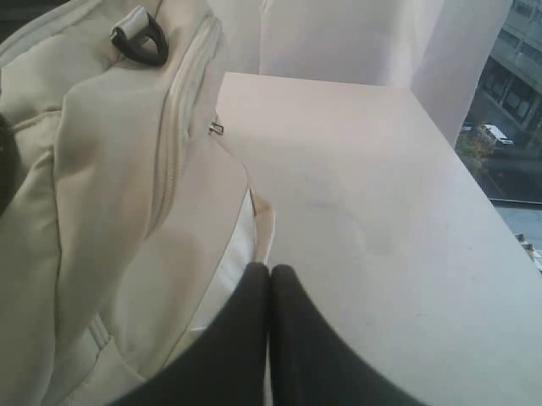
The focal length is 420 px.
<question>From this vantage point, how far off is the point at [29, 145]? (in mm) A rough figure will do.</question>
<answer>167</answer>
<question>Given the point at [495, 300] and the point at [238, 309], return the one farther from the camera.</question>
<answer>point at [495, 300]</answer>
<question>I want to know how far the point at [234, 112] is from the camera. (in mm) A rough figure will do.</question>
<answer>590</answer>
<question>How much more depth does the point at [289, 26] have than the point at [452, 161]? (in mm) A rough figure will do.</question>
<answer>207</answer>
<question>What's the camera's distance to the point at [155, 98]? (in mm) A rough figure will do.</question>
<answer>199</answer>
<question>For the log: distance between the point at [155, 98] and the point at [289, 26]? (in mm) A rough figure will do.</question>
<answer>607</answer>
